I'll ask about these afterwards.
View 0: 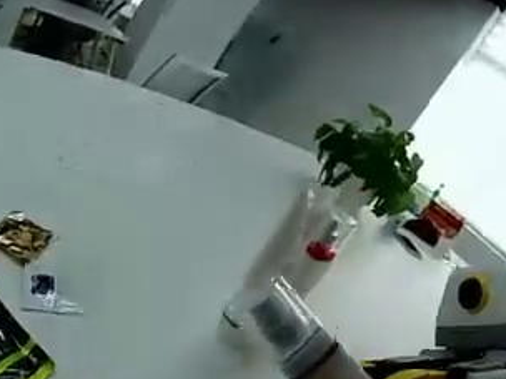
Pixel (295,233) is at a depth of twenty-nine centimetres.
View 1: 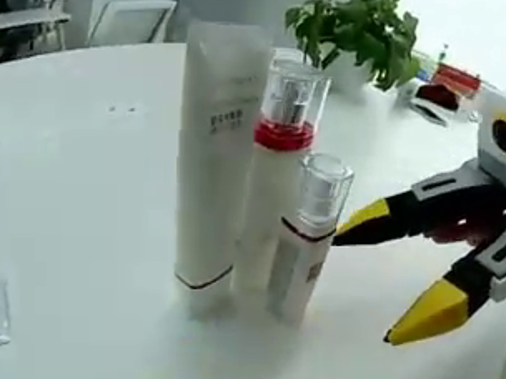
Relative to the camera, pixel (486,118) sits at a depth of nineteen centimetres.
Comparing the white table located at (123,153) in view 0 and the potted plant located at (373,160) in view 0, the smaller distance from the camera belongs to the white table.
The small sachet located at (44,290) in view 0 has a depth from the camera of twenty-seven centimetres.
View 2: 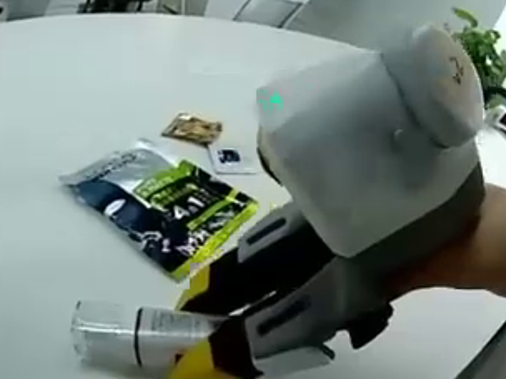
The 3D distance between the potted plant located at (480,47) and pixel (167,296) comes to one hundred fourteen centimetres.
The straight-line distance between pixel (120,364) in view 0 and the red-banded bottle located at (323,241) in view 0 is twenty-two centimetres.
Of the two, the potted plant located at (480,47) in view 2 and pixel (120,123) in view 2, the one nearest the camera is pixel (120,123) in view 2.
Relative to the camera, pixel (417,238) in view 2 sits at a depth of eleven centimetres.
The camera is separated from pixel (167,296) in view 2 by twenty-three centimetres.
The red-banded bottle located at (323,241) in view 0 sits thirty-four centimetres from the camera.
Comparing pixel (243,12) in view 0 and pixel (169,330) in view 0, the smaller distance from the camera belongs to pixel (169,330) in view 0.
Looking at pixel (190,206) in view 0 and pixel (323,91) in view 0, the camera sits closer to pixel (190,206) in view 0.
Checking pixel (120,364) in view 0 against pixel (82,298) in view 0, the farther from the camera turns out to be pixel (82,298) in view 0.
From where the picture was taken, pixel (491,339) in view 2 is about twenty-six centimetres away.
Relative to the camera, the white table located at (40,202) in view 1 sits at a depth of thirty-two centimetres.
